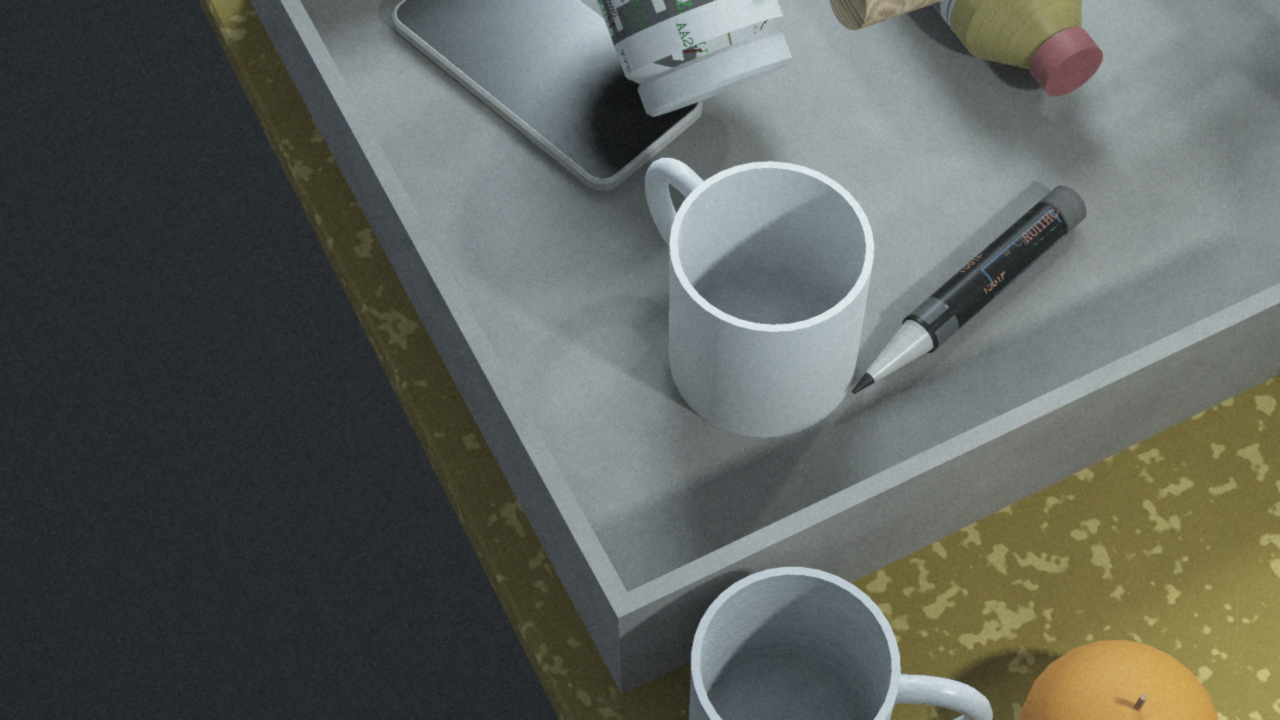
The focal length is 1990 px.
Camera distance of the marker seen at [979, 282]? (Unit: centimeters) Return JSON.
Answer: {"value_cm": 84}
Quick one: depth of the phone seen at [547, 79]? (Unit: centimeters) Return JSON.
Answer: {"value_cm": 91}
What's the distance between the jar seen at [694, 46] and the mug seen at [762, 274]? (Unit: centimeters) Return JSON.
Answer: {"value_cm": 10}
The jar seen at [694, 46] is how far from the camera? (Unit: centimeters) Return JSON.
Answer: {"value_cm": 84}
Which of point [895, 108] or point [241, 117] is the shorter distance from the camera? Return JSON.
Answer: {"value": "point [895, 108]"}
What's the distance to the mug seen at [762, 274] from the camera position? (Unit: centimeters) Return JSON.
Answer: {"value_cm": 86}
